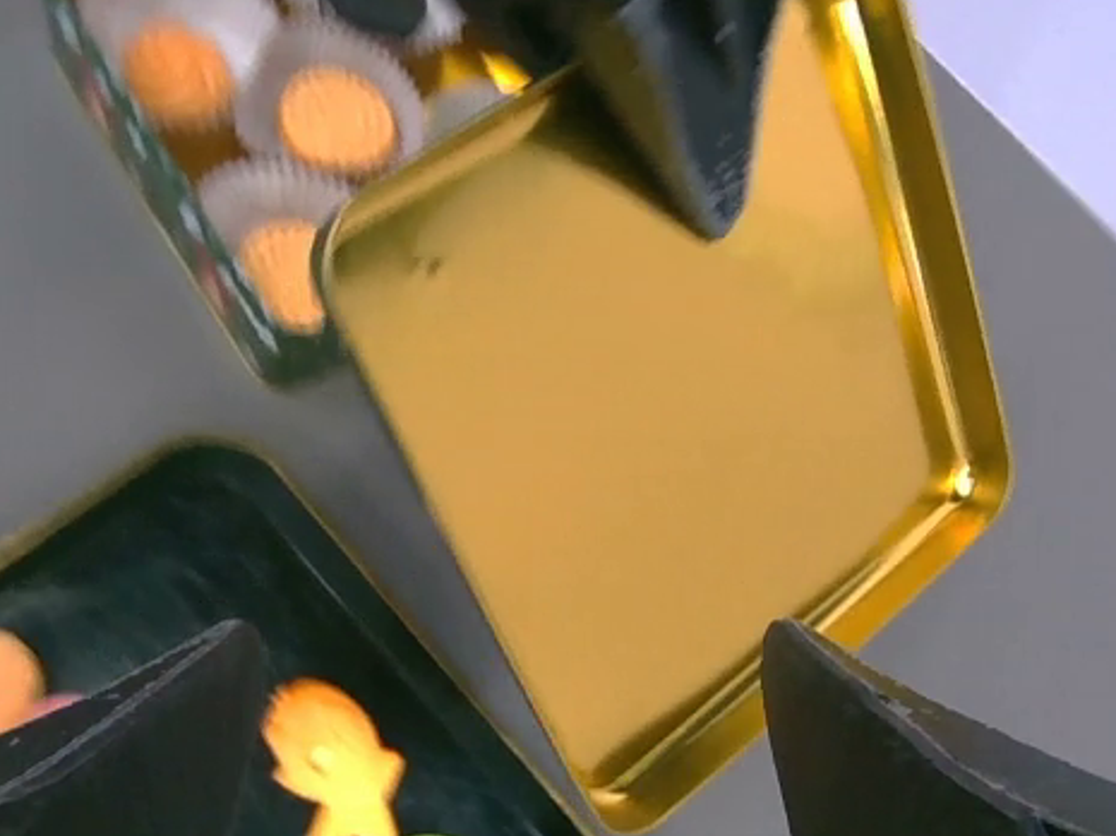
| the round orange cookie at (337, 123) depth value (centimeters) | 36.7 |
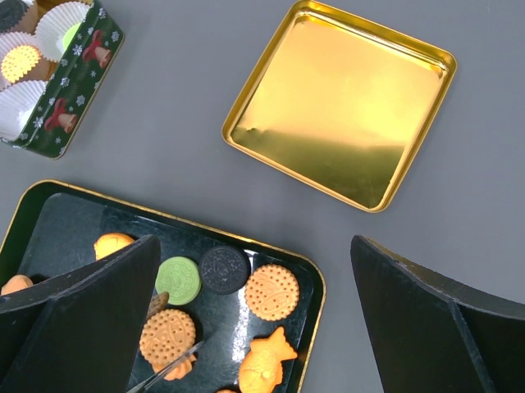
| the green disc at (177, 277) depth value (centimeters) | 29.7 |
